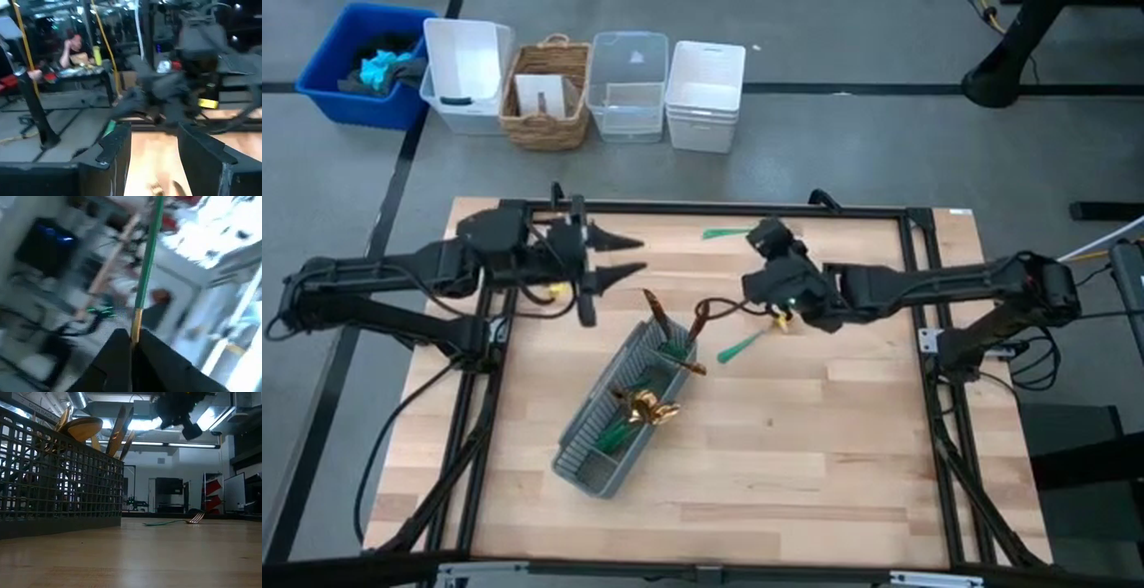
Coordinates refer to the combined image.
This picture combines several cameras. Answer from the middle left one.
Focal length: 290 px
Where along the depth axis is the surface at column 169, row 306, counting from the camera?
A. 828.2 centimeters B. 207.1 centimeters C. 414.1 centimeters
C.

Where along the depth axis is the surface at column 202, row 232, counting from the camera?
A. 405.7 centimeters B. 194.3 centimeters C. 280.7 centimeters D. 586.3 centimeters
A.

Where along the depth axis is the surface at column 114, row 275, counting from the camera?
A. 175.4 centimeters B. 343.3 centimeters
B.

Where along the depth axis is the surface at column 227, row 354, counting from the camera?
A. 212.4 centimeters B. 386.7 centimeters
B.

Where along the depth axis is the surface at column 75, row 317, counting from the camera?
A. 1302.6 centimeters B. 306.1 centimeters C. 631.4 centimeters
B.

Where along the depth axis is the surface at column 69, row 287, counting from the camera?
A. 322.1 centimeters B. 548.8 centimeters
A.

